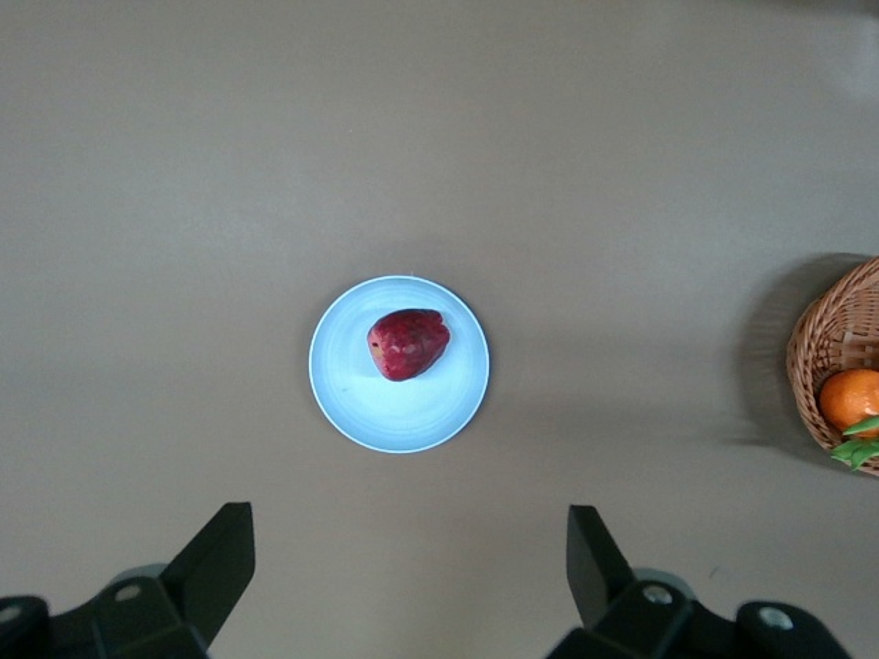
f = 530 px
the dark red apple at <407, 339> grip opening	8.2 cm
depth of the dark red apple at <407, 339>	52.4 cm
true width of the blue plate at <392, 418>	19.8 cm
